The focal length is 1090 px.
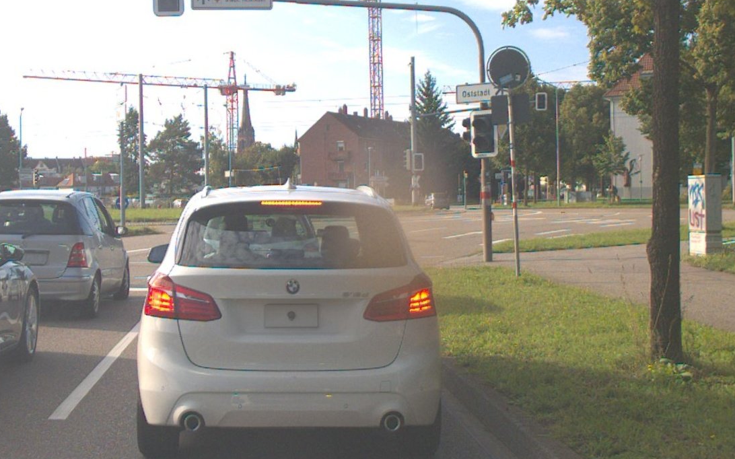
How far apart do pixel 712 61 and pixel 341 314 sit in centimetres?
2701

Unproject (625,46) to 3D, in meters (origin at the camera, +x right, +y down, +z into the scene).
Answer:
(7.51, -5.12, 32.37)

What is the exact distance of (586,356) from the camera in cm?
881

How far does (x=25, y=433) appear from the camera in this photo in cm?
690

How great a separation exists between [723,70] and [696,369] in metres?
28.4

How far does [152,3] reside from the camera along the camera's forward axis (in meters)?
22.6

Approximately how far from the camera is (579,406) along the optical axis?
702 centimetres

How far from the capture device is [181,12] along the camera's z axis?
2274cm

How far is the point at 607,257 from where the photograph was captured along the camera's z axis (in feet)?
76.4

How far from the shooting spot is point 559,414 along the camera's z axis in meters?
6.88

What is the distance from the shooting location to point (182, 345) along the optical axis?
583 centimetres

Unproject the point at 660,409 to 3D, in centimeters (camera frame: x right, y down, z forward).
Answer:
(182, 107, 701)

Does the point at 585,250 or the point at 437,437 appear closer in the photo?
the point at 437,437

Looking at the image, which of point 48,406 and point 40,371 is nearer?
point 48,406

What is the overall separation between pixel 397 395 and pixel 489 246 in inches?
973

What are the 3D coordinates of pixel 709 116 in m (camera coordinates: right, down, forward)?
(9.94, -3.17, 32.59)

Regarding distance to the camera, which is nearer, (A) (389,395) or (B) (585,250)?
(A) (389,395)

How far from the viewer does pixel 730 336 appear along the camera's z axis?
10.0 meters

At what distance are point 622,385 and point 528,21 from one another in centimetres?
348

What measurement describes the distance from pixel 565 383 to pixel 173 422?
10.5ft

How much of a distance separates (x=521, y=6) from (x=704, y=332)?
3.32m

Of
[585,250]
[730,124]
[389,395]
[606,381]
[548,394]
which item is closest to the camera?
[389,395]

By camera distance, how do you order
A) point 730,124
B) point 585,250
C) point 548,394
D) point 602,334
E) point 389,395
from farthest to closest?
1. point 730,124
2. point 585,250
3. point 602,334
4. point 548,394
5. point 389,395
